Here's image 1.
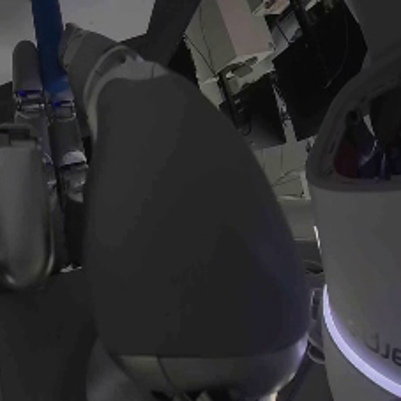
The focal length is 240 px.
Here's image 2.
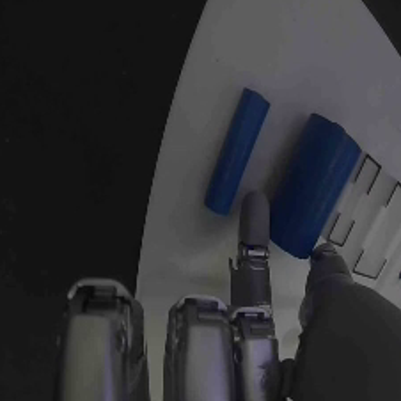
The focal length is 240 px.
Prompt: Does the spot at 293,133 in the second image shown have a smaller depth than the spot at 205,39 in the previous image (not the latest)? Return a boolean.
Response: true

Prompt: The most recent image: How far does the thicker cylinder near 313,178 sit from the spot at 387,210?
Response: 88 millimeters

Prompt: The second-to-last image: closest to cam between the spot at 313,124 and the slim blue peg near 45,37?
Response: the slim blue peg near 45,37

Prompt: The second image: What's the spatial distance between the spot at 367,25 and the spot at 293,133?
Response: 81 millimeters

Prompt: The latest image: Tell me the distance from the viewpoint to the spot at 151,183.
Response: 134 millimeters

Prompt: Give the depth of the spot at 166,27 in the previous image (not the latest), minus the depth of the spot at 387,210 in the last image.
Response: 90 millimeters

